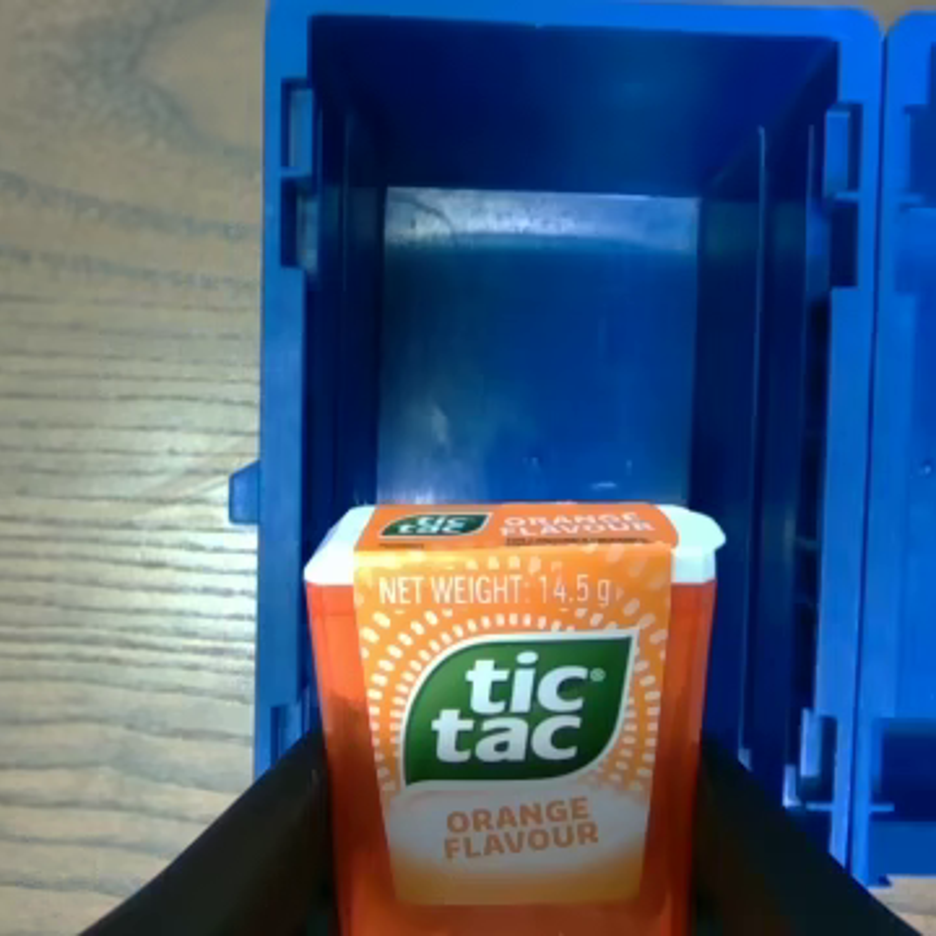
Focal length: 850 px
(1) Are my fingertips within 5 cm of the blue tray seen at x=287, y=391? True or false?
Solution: false
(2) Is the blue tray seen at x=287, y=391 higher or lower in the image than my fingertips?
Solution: higher
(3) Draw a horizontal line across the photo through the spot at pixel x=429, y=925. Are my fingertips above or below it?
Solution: above
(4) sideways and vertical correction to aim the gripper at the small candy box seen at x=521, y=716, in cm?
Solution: right 0.3 cm, up 2.0 cm
